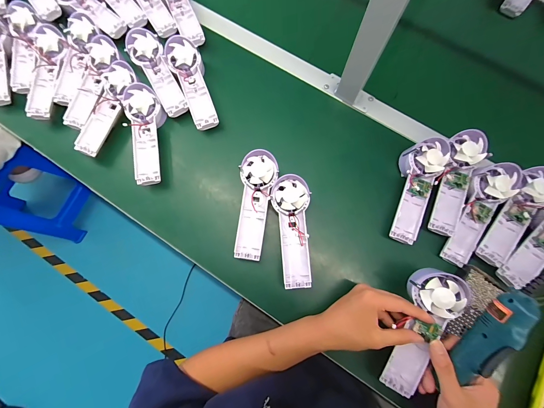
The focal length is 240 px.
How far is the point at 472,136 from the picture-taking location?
41.5 cm

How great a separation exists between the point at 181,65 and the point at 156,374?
0.499 metres

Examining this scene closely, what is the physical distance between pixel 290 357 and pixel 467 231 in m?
0.346

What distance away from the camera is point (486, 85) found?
491mm

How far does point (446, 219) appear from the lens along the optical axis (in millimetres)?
399

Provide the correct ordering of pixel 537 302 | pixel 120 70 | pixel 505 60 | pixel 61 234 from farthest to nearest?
1. pixel 61 234
2. pixel 505 60
3. pixel 120 70
4. pixel 537 302

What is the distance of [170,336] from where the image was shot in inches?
40.89

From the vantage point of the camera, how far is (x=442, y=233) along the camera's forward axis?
39.6 cm

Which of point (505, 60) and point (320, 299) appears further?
point (505, 60)

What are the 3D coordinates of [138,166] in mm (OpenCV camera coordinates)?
(-233, -65, 423)

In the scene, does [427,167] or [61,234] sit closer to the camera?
[427,167]

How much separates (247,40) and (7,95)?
0.475m

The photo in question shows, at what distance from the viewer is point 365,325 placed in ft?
1.042

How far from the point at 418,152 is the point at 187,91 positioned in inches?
16.63

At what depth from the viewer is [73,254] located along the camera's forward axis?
3.670 ft

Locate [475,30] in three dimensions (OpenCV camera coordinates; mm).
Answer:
(418, -357, 499)

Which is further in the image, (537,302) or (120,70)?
(120,70)

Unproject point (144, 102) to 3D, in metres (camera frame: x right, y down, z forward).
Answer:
(-0.224, -0.179, 0.425)

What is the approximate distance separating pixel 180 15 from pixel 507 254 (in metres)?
0.726

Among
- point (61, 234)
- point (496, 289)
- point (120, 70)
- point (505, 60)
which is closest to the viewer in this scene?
point (496, 289)

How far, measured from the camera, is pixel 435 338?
0.323 metres

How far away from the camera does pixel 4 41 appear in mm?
472

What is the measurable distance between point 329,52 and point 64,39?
52.4cm
